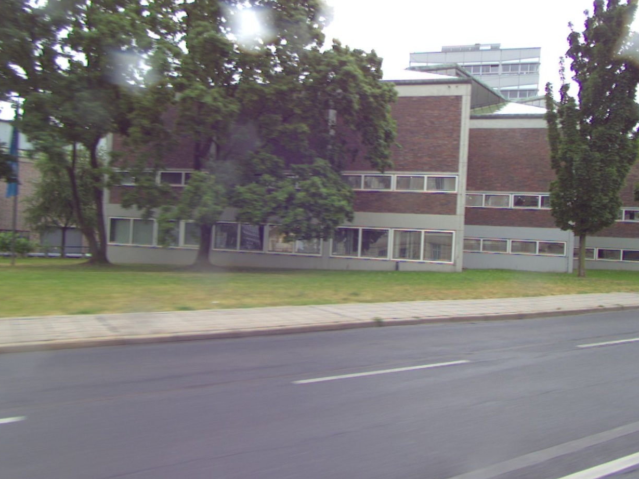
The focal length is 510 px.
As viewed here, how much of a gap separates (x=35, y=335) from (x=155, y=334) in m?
1.84

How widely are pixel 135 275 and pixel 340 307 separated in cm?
679

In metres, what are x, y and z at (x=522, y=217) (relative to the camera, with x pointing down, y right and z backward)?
(-1.36, 13.03, -33.91)

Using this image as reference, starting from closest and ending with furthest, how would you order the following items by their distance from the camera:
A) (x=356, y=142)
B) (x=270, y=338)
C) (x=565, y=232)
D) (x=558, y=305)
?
(x=270, y=338) < (x=558, y=305) < (x=356, y=142) < (x=565, y=232)

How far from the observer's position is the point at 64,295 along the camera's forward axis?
10.9 meters

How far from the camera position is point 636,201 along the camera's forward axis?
109 feet

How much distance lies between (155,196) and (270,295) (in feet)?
29.9

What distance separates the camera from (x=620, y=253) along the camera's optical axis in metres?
39.5

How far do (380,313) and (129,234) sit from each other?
2396cm

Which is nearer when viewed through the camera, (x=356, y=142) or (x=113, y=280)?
(x=113, y=280)

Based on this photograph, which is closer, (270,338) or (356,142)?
(270,338)

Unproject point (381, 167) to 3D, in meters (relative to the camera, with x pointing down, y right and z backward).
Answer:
(-3.17, 2.82, -23.84)

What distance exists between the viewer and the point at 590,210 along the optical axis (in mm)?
26924

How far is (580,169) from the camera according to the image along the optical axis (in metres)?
25.7

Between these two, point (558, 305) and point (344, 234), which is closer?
point (558, 305)

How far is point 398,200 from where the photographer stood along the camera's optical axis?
28.3 metres

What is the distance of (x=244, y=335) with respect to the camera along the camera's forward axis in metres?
8.89

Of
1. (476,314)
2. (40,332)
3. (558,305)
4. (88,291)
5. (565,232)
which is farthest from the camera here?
(565,232)

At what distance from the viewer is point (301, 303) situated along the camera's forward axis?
1247 cm

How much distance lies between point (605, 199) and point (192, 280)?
22.4 m

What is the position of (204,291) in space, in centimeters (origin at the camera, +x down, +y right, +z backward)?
(128, -294, -1283)

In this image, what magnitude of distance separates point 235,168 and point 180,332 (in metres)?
13.0

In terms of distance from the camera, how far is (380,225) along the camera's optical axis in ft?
93.7
